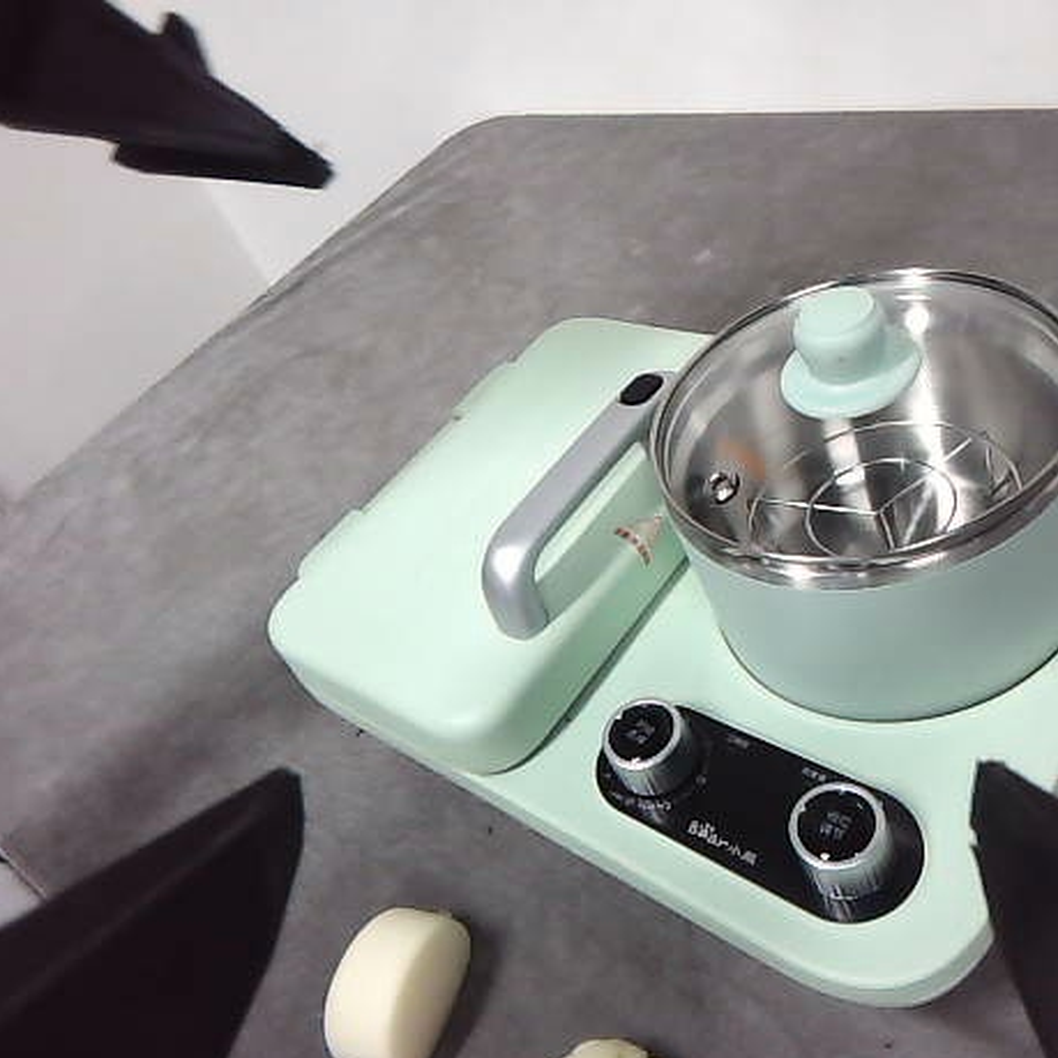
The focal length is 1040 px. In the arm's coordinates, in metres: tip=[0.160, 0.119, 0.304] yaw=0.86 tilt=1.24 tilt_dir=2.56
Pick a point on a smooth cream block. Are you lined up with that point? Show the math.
Smooth cream block: pixel (399, 973)
Going straight down, the gripper lands: below the image
Gap right in the image ≈ -0.183 m
Gap up in the image ≈ 0.119 m
Image right, in the arm's axes = (cos(yaw), sin(yaw)) = (cos(0.86), sin(0.86)) = (0.652, 0.758)
Image up, in the arm's axes = (-sin(yaw), cos(yaw)) = (-0.758, 0.652)
Move = gap right × image right + gap up × image up = -0.183 × (0.652, 0.758) + 0.119 × (-0.758, 0.652) = (-0.210, -0.061) m
Target = tip + move = (0.160, 0.119) + (-0.210, -0.061) = (-0.050, 0.058) m
Distance to move = √((-0.210)² + (-0.061)²) = 0.219 m
Lined up (within 0.02 m)? 0.219 ≥ 0.02, so no
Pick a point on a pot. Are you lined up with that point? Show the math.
Pot: pixel (886, 471)
Going straight down, the gripper lands: below the image
Gap right in the image ≈ 0.041 m
Gap up in the image ≈ 0.232 m
Image right, in the arm's axes = (cos(yaw), sin(yaw)) = (cos(0.86), sin(0.86)) = (0.652, 0.758)
Image up, in the arm's axes = (-sin(yaw), cos(yaw)) = (-0.758, 0.652)
Move = gap right × image right + gap up × image up = 0.041 × (0.652, 0.758) + 0.232 × (-0.758, 0.652) = (-0.149, 0.182) m
Target = tip + move = (0.160, 0.119) + (-0.149, 0.182) = (0.011, 0.301) m
Distance to move = √((-0.149)² + 0.182²) = 0.235 m
Lined up (within 0.02 m)? 0.235 ≥ 0.02, so no
